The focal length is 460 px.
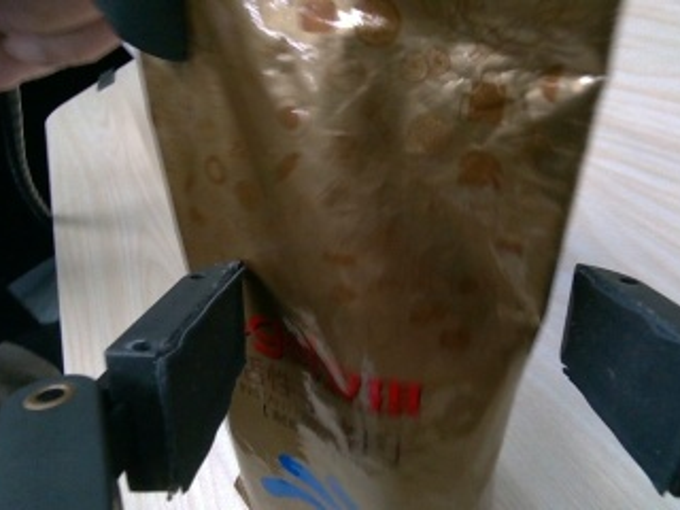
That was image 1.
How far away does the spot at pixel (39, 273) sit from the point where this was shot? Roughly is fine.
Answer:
1.35 metres.
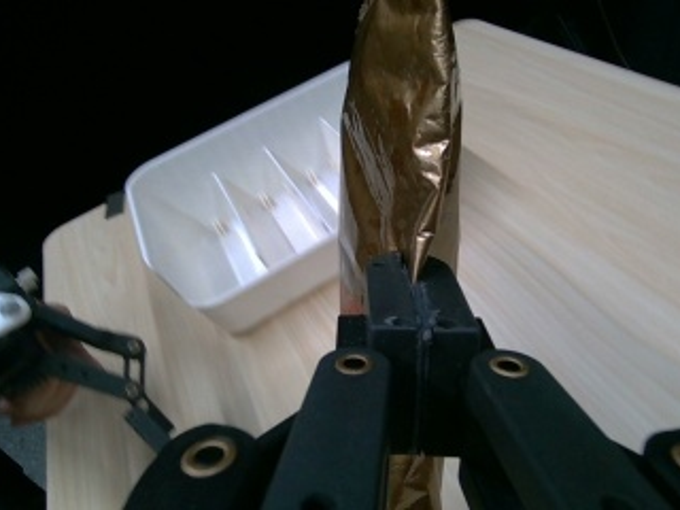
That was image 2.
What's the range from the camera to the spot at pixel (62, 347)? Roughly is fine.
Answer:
0.24 metres.
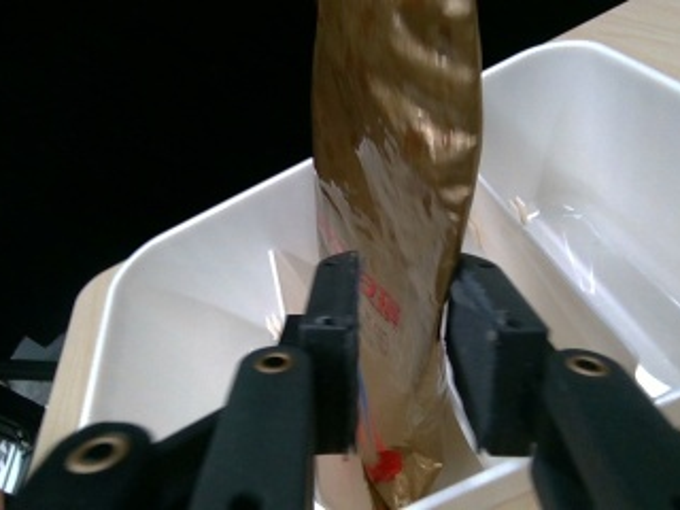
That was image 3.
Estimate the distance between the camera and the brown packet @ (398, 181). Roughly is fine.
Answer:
0.09 metres.
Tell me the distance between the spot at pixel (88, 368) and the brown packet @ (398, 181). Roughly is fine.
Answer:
0.33 metres.
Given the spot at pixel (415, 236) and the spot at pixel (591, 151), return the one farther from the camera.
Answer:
The spot at pixel (591, 151).
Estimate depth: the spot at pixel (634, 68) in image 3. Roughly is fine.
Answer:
0.17 metres.
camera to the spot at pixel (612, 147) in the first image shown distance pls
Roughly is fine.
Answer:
0.22 metres.
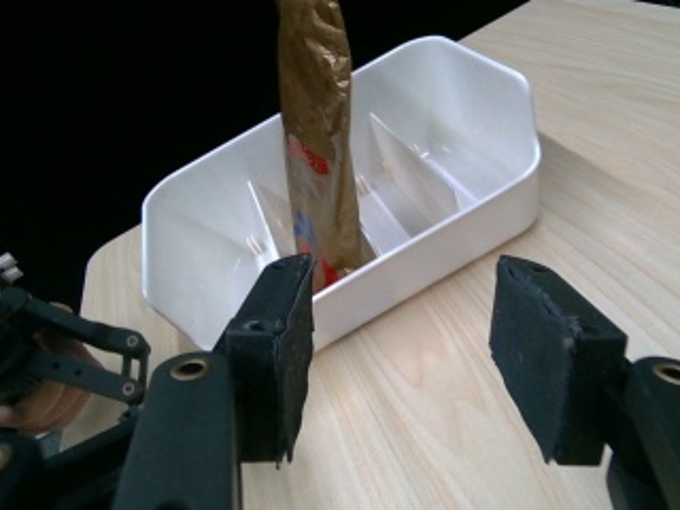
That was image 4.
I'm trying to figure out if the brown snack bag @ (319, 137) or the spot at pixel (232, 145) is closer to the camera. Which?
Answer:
The brown snack bag @ (319, 137).
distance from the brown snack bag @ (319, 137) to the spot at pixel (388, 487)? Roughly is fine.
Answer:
0.18 metres.
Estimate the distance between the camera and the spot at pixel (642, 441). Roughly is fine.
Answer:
0.06 metres.
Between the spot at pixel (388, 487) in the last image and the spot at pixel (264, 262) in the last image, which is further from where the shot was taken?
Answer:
The spot at pixel (264, 262) in the last image.
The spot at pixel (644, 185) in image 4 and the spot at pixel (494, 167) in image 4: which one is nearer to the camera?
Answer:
The spot at pixel (644, 185) in image 4.
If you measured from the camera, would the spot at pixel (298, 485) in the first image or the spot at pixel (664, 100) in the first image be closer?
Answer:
The spot at pixel (298, 485) in the first image.
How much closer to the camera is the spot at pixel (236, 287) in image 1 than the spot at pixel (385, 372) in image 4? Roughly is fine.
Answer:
0.17 metres.
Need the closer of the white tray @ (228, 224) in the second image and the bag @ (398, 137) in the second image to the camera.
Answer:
The bag.
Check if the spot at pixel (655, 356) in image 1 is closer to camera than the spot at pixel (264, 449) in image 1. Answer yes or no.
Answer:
Yes.
